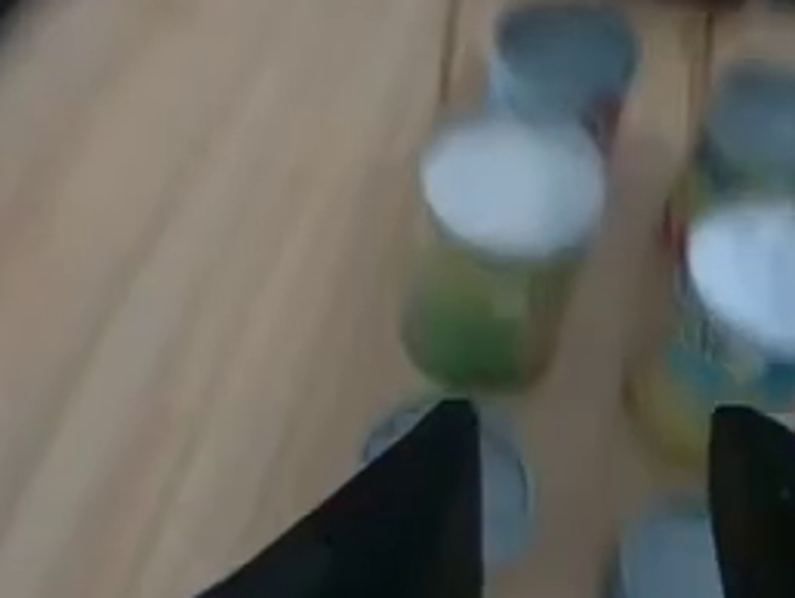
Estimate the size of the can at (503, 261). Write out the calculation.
Real size ~ 10.6 cm
Edges: (489, 387), (519, 120)
Size in pixels = sqrt((519 - 489)**2 + (387 - 120)**2) = 269 px
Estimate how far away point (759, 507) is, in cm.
9.0
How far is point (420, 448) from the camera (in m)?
0.09
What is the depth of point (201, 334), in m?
0.46
